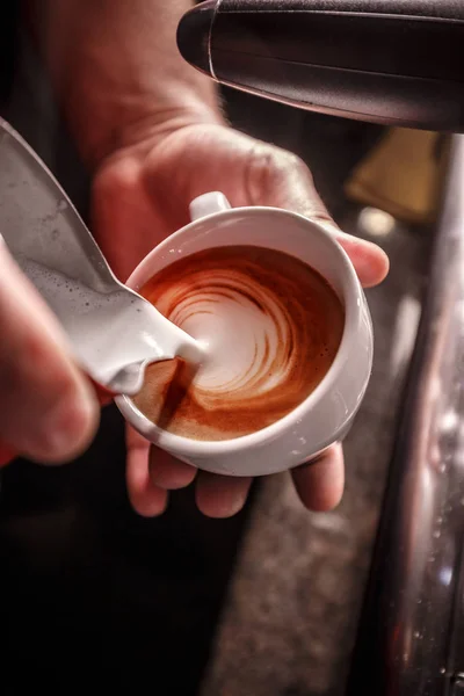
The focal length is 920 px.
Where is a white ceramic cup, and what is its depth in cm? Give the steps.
Position in the image: (334, 385)
Edges: (258, 209), (283, 469)
Span in pixels = √((283 - 258)² + (469 - 209)²) = 261 px
Physical span ≈ 9.7 cm
Depth = focal length × physical span / span in pixels = 920 × 9.7 / 261 = 34.2 cm
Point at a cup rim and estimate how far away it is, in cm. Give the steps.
Position in the image: (307, 403)
Edges: (187, 454), (326, 229)
Span in pixels = √((326 - 187)² + (454 - 229)²) = 264 px
Physical span ≈ 9.6 cm
Depth = focal length × physical span / span in pixels = 920 × 9.6 / 264 = 33.5 cm
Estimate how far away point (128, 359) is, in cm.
31.4
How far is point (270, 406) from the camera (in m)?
0.354
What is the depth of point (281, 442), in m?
0.324
